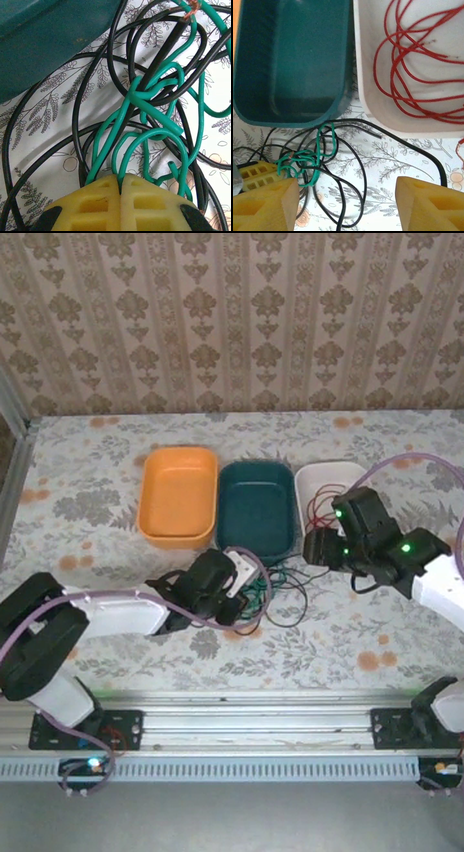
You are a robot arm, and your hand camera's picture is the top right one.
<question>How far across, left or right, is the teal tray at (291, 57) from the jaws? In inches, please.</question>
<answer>Left: 3.4 in</answer>
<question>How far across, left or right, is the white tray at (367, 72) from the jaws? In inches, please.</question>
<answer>Right: 1.0 in</answer>
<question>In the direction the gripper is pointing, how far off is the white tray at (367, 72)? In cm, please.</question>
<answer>13.6 cm</answer>
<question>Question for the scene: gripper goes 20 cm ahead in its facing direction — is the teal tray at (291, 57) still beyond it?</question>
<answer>Yes</answer>
